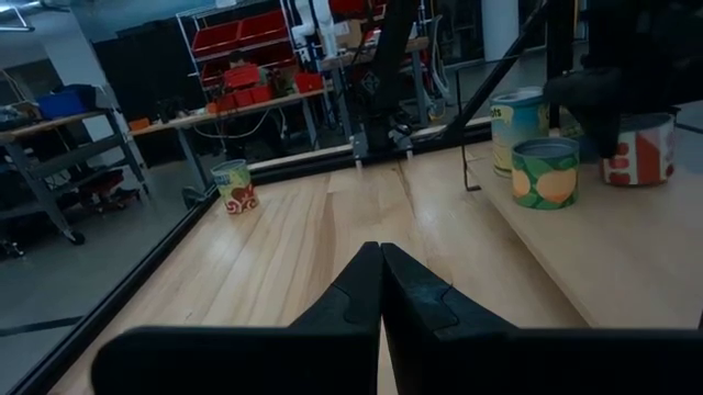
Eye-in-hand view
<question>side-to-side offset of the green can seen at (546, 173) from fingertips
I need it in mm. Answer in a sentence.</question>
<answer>Relative to the jaws, the side-to-side position of the green can seen at (546, 173) is 180 millimeters right.</answer>
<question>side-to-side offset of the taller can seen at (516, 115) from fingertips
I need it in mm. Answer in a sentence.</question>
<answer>Relative to the jaws, the side-to-side position of the taller can seen at (516, 115) is 180 millimeters right.</answer>
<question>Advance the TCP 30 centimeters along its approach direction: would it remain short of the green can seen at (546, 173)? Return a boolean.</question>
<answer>False</answer>
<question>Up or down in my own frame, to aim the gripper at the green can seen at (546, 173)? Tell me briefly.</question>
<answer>It's down in the gripper's frame.</answer>
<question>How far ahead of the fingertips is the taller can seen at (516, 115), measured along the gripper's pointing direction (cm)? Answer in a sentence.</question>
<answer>The along-axis distance from the fingertips to the taller can seen at (516, 115) works out to 33 centimeters.</answer>
